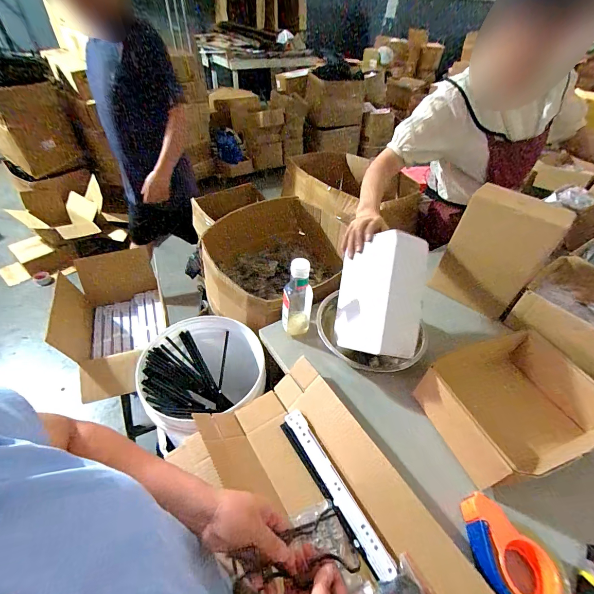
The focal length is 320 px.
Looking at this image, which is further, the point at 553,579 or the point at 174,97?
the point at 174,97

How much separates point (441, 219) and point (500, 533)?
923 mm

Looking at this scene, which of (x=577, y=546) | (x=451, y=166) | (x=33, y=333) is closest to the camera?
(x=577, y=546)

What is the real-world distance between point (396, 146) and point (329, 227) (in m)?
0.329

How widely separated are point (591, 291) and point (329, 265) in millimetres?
777

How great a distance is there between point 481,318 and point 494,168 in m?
0.538

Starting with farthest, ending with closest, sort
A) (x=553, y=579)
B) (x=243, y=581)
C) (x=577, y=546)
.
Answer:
(x=577, y=546)
(x=553, y=579)
(x=243, y=581)

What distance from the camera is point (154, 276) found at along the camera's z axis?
126.9 centimetres

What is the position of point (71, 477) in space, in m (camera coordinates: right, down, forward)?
(-0.176, 0.141, 0.246)

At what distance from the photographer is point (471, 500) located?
0.518 m

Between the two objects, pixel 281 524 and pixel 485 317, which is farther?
pixel 485 317

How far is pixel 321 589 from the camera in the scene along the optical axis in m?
0.357

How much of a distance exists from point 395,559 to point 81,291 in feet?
4.155

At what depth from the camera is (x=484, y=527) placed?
0.489 meters

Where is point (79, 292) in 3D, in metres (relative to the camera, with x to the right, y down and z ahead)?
(-0.811, -0.016, 1.175)

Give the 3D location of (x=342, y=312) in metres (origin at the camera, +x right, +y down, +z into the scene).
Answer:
(0.104, 0.035, 0.731)

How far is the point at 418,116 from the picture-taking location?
0.904m

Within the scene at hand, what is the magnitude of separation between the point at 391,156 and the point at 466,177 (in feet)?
1.166

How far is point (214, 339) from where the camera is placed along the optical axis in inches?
35.78

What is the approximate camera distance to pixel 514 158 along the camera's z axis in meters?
1.005

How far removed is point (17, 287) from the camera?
2218 mm

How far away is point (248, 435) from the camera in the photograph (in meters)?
0.642

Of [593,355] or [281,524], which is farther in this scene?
[593,355]
